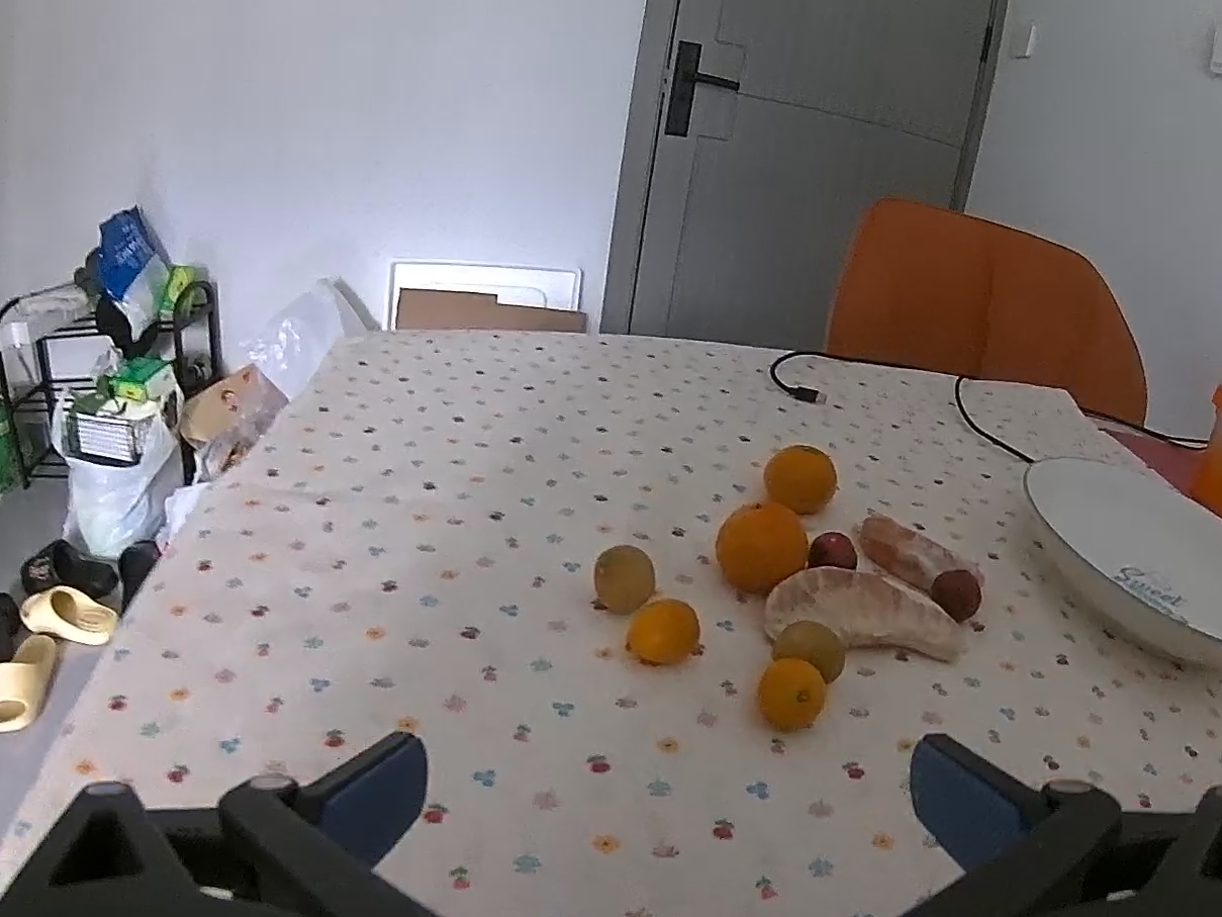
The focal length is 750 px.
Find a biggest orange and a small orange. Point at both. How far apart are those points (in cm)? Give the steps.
Biggest orange: pixel (760, 545), depth ≈ 32.4 cm
Small orange: pixel (793, 686), depth ≈ 25.9 cm
Difference across the image ≈ 5.1 cm
Depth difference = 32.4 − 25.9 = 6.5 cm
Straight-line distance = √(difference across the image² + depth difference²) = √(5.1² + 6.5²) = 8.3 cm
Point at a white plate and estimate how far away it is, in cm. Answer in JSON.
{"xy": [1187, 585], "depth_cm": 40.2}
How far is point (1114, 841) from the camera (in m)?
0.08
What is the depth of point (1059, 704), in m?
0.30
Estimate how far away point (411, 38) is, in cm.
133.2
